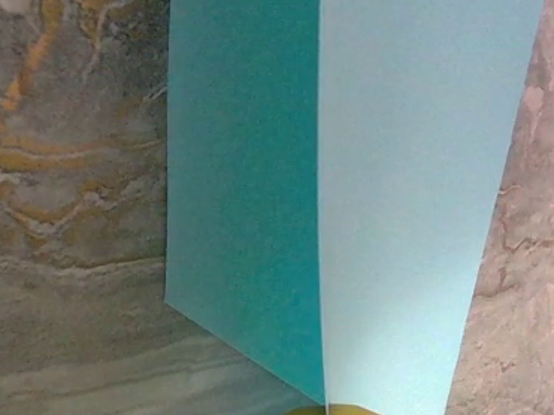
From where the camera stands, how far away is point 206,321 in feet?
0.286

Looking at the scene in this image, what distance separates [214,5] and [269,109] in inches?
0.56

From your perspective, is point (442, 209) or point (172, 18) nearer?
point (172, 18)

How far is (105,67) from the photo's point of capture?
7.5 centimetres

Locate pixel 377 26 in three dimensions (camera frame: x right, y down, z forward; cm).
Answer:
(1.4, -2.4, 7.9)

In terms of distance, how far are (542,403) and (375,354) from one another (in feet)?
0.686

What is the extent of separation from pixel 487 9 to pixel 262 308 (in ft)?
0.213

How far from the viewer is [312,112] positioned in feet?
0.222

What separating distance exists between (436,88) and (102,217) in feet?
0.182

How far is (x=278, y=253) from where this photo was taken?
75 mm

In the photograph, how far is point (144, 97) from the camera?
8.0cm

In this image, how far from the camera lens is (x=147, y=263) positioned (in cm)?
8.9

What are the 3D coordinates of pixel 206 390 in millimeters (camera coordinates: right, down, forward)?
(-13, 33, 108)

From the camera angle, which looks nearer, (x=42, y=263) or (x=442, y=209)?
(x=42, y=263)

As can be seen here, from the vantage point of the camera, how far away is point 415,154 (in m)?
0.096

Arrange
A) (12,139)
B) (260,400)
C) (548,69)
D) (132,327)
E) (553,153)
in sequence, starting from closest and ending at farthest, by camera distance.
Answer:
(12,139) < (132,327) < (260,400) < (548,69) < (553,153)

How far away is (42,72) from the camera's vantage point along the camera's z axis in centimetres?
7.0

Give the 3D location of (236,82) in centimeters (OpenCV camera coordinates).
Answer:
(-0.5, -1.5, 7.2)

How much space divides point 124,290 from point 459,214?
0.067m

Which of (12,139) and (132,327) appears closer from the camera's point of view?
(12,139)

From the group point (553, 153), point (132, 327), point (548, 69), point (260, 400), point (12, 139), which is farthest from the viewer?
point (553, 153)

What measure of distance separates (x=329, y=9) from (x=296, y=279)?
34 mm

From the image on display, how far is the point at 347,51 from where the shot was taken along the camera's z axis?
7.6 centimetres
